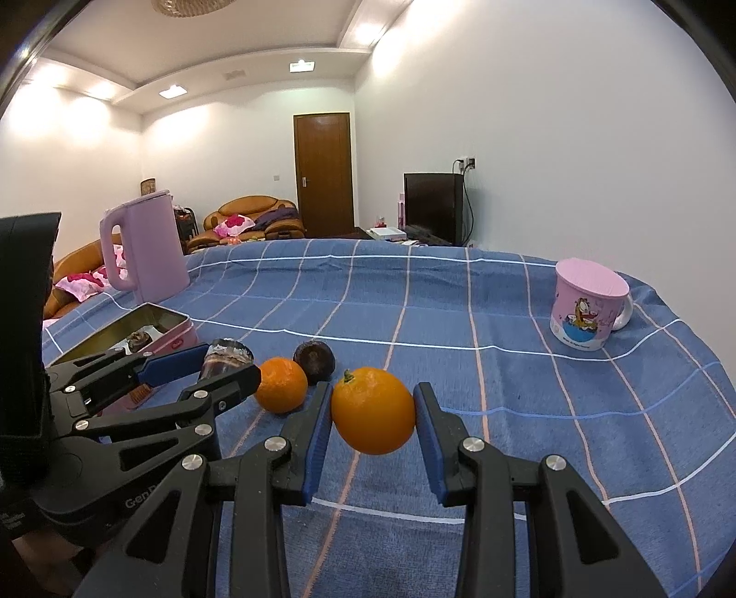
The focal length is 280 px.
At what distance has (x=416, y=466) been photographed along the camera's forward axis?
167 mm

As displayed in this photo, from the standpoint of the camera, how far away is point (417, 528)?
0.127m

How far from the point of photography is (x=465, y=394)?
8.75 inches

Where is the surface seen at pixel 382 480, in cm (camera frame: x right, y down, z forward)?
(0.8, 10.4, 15.9)

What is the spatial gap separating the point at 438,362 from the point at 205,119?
16.029ft

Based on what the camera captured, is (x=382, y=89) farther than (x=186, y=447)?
Yes

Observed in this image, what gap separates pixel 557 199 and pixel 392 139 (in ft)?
7.122

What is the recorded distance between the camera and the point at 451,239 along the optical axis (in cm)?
162.3

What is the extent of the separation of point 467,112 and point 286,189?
3.307 meters

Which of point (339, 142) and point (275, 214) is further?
point (339, 142)

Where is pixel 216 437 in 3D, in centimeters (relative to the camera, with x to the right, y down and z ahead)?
(-5.9, 4.7, 9.0)

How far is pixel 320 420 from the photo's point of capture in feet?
0.300

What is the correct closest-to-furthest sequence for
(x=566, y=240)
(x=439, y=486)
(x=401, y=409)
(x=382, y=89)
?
1. (x=439, y=486)
2. (x=401, y=409)
3. (x=566, y=240)
4. (x=382, y=89)

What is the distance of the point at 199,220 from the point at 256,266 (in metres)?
4.261

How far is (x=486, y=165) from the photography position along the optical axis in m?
1.326

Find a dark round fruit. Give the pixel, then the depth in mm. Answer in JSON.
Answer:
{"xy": [314, 361], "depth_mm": 236}

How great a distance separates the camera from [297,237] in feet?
10.728

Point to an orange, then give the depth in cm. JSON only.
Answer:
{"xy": [373, 410], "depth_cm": 10.4}

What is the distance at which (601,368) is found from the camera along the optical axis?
0.233m
